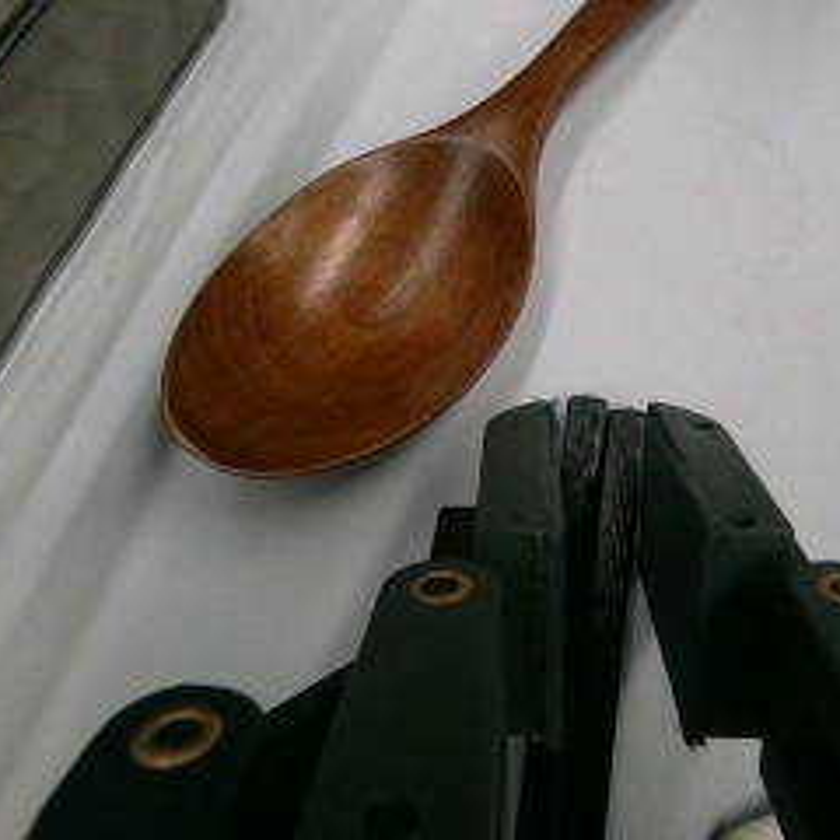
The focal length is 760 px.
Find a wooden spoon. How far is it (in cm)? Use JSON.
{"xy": [351, 306], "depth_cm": 10.6}
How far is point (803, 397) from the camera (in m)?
0.12
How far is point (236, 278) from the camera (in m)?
0.11
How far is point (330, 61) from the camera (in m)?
0.14
